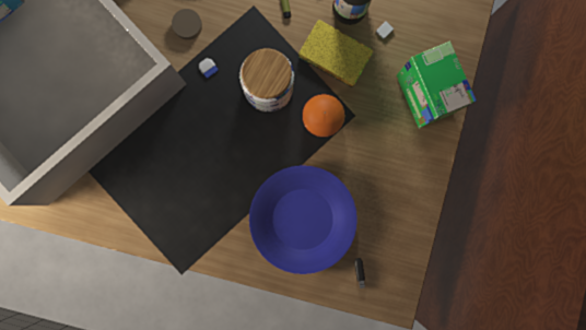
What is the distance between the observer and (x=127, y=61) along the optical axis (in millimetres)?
1204

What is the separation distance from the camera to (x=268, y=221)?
1.19 meters

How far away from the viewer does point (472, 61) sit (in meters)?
1.21

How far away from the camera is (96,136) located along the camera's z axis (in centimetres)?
106.1

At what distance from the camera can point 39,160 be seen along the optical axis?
46.94 inches

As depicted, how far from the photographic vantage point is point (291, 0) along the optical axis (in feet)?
3.99

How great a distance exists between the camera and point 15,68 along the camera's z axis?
120.1 cm

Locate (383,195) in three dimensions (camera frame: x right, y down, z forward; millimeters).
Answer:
(152, 51, 1199)

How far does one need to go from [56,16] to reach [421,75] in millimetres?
617

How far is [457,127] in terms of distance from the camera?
3.960 ft

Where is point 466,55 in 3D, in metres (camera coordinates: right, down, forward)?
(0.299, -0.189, 1.215)

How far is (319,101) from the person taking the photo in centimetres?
114.8

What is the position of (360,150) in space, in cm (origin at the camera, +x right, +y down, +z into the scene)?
(11.4, -2.5, 120.3)
